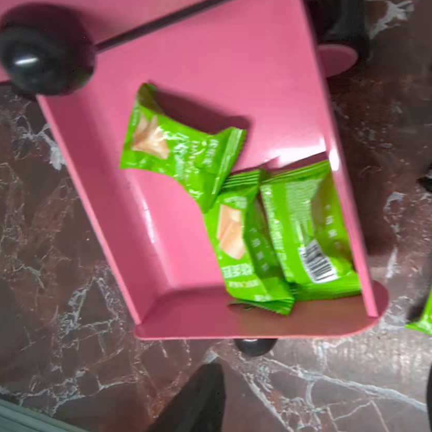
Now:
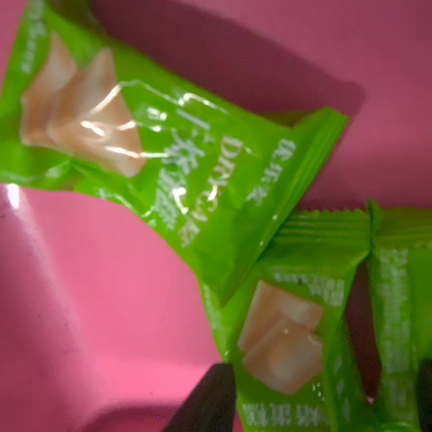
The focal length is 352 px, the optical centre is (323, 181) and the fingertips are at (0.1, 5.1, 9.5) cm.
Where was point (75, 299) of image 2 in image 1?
[156, 228]
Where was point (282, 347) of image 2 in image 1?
[233, 235]
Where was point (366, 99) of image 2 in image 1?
[254, 123]
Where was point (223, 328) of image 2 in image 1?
[210, 229]
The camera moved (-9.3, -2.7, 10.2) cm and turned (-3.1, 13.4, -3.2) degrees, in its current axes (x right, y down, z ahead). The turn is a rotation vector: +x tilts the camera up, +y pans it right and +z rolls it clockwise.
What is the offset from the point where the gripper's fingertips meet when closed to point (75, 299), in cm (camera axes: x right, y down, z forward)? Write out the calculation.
Match in image 1: (156, 228)
Lens distortion: small
With the camera's turn undone = (156, 228) rotated by (3.1, -13.4, 3.2) degrees = (39, 201)
Shift in y = 201 - 299 = -98 px
Pixels from centre = 201 - 181 = 20 px
Depth = (focal length * move down - pixels from centre * move ahead) / shift = (352 * (-2.7) - 20 * 10.2) / (-98) = (-950.4 - 204) / (-98) = -1154.4 / (-98) = 11.8 cm
Right of the camera ≈ -8.4 cm
Down from the camera ≈ 3.7 cm
Offset = (right, down, depth) - fingertips = (-8.4, 3.7, 11.8) - (0.1, 5.1, 9.5) = (-8.5, -1.4, 2.3) cm
If I closed now, would that point be between the fingertips? no
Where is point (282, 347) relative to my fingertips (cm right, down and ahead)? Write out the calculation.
Match in image 1: (233, 235)
Lens distortion: small
With the camera's turn undone = (233, 235) rotated by (3.1, -13.4, 3.2) degrees = (136, 212)
Shift in x = 136 - 282 = -146 px
Pixels from centre = 136 - 323 = -187 px
Depth = (focal length * move right - pixels from centre * move ahead) / shift = (352 * (-9.3) - (-187) * 10.2) / (-146) = (-3273.6 - (-1907.4)) / (-146) = -1366.2 / (-146) = 9.4 cm
Right of the camera ≈ -1.1 cm
Down from the camera ≈ 4.1 cm
Offset = (right, down, depth) - fingertips = (-1.1, 4.1, 9.4) - (0.1, 5.1, 9.5) = (-1.2, -1.0, -0.1) cm
If I closed now, would that point be between the fingertips? yes
